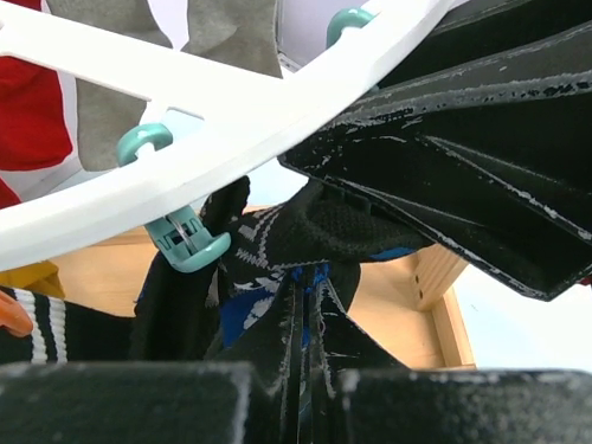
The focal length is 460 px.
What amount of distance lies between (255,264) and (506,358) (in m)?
0.509

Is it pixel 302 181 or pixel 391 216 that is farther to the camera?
pixel 302 181

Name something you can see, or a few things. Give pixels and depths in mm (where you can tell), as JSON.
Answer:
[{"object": "ring", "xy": [226, 143]}, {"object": "teal clip", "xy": [184, 239]}, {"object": "black sock", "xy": [285, 244], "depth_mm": 142}]

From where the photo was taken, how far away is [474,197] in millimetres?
124

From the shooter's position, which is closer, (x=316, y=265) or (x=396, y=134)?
(x=396, y=134)

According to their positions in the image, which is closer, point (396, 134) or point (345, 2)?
point (396, 134)

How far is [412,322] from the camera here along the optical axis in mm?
562

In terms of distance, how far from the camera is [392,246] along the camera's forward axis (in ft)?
0.445

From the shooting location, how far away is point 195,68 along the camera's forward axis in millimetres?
124

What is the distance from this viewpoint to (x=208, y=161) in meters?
0.104

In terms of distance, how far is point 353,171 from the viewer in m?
0.129

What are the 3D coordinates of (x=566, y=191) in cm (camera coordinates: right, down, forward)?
(6.9, -0.8, 11.5)

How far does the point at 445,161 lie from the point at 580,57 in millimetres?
37

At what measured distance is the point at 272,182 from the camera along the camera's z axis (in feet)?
2.176

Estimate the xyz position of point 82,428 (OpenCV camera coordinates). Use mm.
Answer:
(-15, 14, 32)

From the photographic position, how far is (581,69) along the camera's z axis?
0.093 meters

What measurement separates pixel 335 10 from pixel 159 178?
2.319 feet
